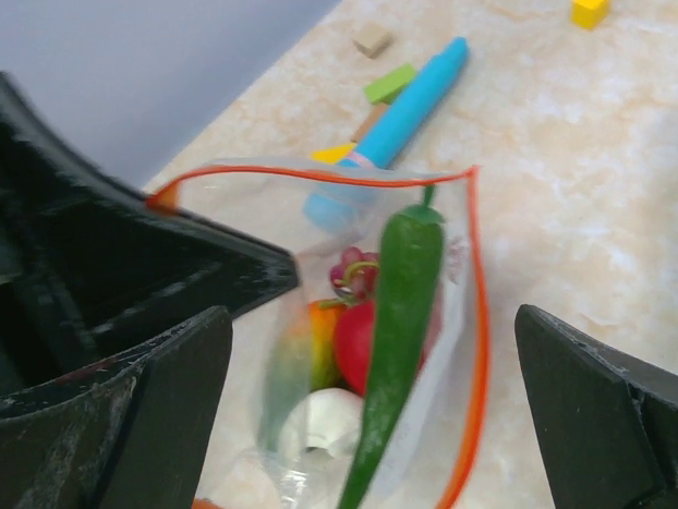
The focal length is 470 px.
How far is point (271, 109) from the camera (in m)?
0.533
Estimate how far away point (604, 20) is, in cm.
44.9
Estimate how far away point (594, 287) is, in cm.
35.1
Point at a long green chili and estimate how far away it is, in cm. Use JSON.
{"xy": [403, 258], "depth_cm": 21.4}
